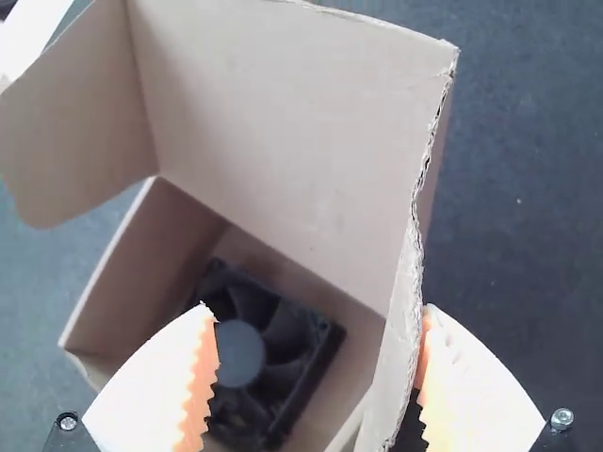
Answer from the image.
| point-to-point distance the fan at (268, 362)–point (326, 363) | 3.5 cm |
| camera-to-point (575, 261) distance | 27.7 cm |
| lens-to-fan at (268, 362) distance | 30.0 cm |
| Distance (point (138, 342), point (36, 205)) | 14.9 cm |
| point (138, 342) distance from viewpoint | 33.4 cm |
